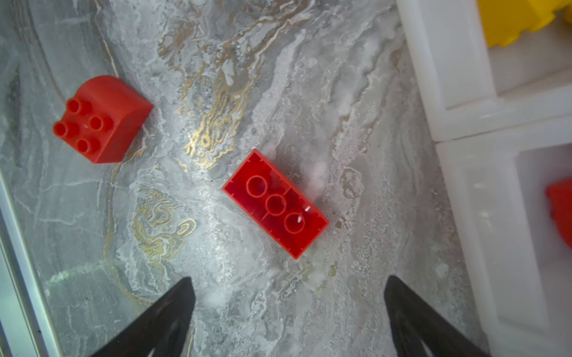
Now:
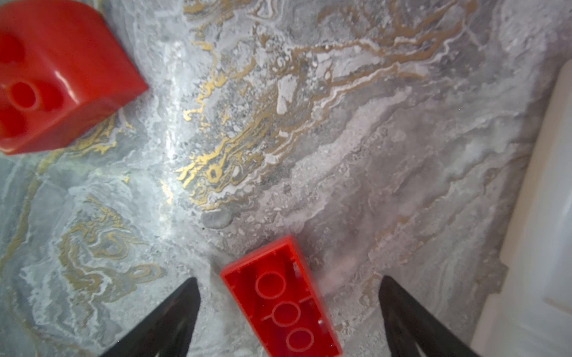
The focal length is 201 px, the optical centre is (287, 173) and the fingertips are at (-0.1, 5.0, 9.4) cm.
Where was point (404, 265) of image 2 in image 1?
[365, 153]
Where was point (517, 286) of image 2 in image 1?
[430, 113]
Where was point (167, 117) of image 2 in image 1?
[168, 117]
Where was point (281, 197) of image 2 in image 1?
[252, 138]
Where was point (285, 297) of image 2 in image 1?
[269, 192]
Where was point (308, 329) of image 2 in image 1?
[297, 212]
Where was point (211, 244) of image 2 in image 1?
[220, 190]
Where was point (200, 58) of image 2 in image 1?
[174, 75]
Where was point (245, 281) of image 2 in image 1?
[239, 188]
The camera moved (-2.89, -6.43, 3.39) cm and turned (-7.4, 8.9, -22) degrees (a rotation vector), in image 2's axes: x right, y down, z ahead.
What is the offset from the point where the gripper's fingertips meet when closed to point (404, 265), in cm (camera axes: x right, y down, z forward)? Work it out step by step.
Same point in image 1: (365, 153)
Lens distortion: small
With the camera's turn undone = (365, 153) rotated by (7.4, -8.9, 22) degrees = (339, 153)
Parallax in y = 153 - 265 = -112 px
Pixels from centre = 153 - 173 = -20 px
Depth = (focal length * move down - pixels from centre * move ahead) / parallax = (201 * (-6.43) - (-20) * 3.39) / (-112) = (-1292.43 - (-67.8)) / (-112) = -1224.63 / (-112) = 10.9 cm
Right of the camera: about 6.3 cm
Down from the camera: about 4.7 cm
Offset = (right, down, depth) - fingertips = (6.3, 4.7, 10.9) - (-0.1, 5.0, 9.4) = (6.4, -0.3, 1.5) cm
Between the fingers? no
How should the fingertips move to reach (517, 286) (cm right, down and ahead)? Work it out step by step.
Same point in image 1: (430, 113)
Lens distortion: small, but non-square pixels can throw off triangulation
Depth: about 8.8 cm
Right of the camera: about 10.1 cm
Down from the camera: about 4.7 cm
Offset = (right, down, depth) - fingertips = (10.1, 4.7, 8.8) - (-0.1, 5.0, 9.4) = (10.2, -0.3, -0.6) cm
Between the fingers? no
